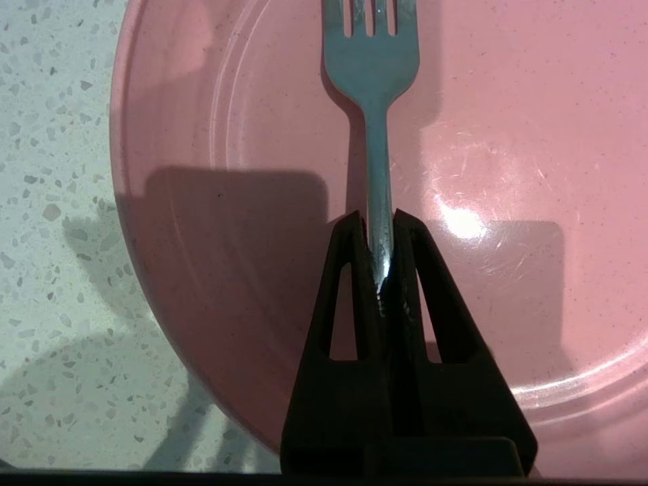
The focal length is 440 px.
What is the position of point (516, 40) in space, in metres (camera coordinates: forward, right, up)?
(0.134, 0.059, 0.062)

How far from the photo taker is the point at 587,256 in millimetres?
134

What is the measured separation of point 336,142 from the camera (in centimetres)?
13.7

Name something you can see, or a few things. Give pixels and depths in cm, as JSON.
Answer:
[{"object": "silver fork", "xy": [373, 101], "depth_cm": 12.2}]

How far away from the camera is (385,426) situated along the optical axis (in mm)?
73

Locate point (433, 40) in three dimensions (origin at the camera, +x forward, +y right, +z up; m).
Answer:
(0.135, 0.034, 0.063)

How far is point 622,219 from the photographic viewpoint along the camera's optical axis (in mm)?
133

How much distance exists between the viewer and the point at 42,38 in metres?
0.140

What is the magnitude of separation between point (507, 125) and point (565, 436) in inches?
3.84

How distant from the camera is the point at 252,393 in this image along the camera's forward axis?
0.415ft

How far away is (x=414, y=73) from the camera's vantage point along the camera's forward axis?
0.404 ft

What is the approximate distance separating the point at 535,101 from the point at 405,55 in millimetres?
45

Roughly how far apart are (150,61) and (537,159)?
119 mm

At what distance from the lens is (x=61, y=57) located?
0.140 metres

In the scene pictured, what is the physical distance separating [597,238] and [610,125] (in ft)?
0.116
